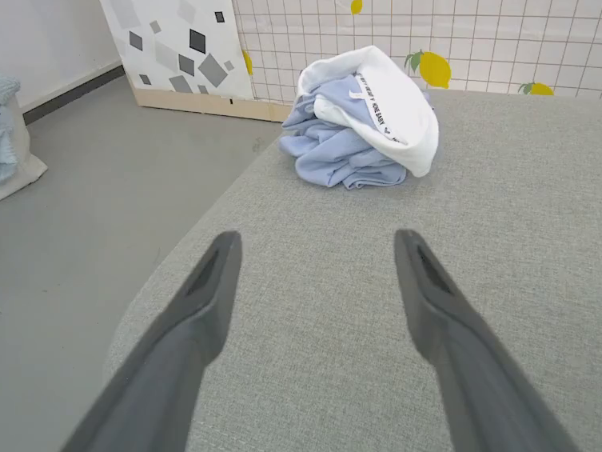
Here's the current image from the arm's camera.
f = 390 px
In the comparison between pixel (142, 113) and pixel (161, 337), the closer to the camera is pixel (161, 337).
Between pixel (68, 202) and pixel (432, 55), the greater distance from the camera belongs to pixel (68, 202).
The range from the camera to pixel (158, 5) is 1187 millimeters.
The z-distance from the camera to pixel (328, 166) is 371 millimeters.
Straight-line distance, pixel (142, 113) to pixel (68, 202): 561 millimeters.
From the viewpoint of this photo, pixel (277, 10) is 1047 millimeters away.
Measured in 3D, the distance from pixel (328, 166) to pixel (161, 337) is 312 millimeters.
